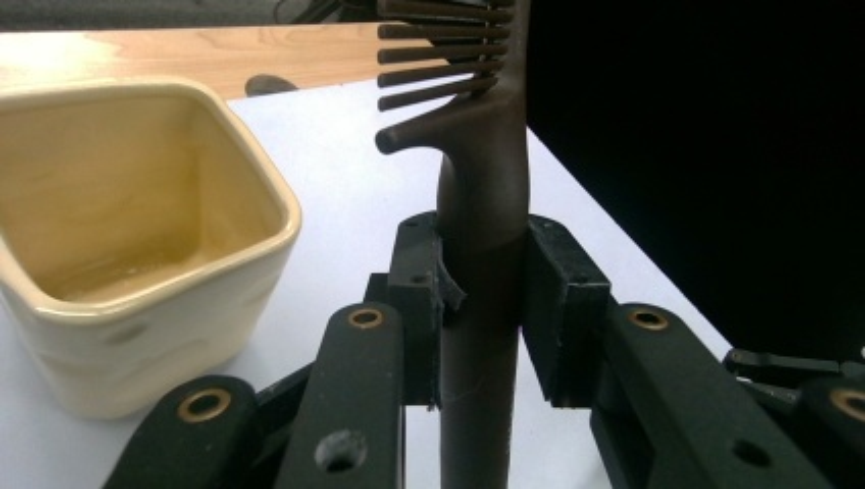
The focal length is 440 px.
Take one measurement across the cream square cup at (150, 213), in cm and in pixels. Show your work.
Actual span ≈ 12.7 cm
Opposite edges: (150, 78), (150, 400)
Apparent span = 400 − 78 = 322 px
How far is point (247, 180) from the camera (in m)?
0.17
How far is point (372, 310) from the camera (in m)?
0.07
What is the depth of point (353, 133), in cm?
36.5
